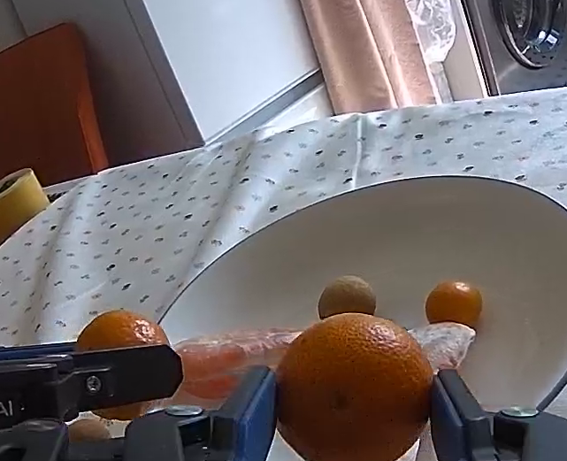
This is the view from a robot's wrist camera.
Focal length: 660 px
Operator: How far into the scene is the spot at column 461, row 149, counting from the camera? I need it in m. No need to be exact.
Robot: 0.44 m or so.
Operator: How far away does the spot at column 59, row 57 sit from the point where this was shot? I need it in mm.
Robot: Looks like 1195 mm.
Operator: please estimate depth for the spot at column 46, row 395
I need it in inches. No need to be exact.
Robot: 6 in or so.
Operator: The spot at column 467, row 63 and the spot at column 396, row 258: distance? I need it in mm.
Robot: Just about 1410 mm.
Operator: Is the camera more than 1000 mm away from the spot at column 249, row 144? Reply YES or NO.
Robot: NO.
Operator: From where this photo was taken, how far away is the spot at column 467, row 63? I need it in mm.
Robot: The depth is 1607 mm.
